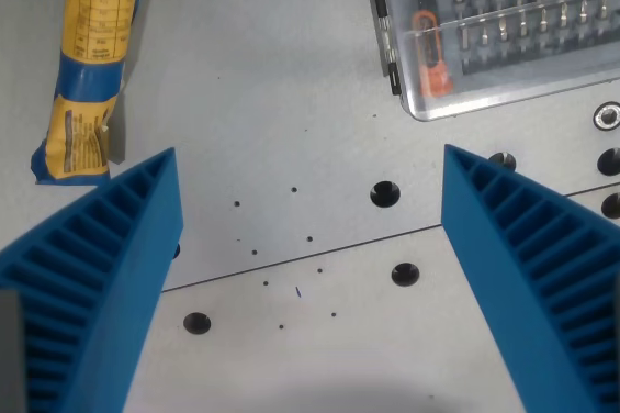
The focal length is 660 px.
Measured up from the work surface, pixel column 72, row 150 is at 3.3 centimeters.
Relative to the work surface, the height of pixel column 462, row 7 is 1.8 centimeters.
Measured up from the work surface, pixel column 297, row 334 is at 0.0 centimeters.
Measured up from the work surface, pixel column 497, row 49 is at 1.9 centimeters.
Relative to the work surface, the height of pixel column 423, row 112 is 2.3 centimeters.
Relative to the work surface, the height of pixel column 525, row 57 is 1.9 centimeters.
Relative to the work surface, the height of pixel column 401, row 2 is 1.9 centimeters.
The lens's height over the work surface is 35.7 centimeters.
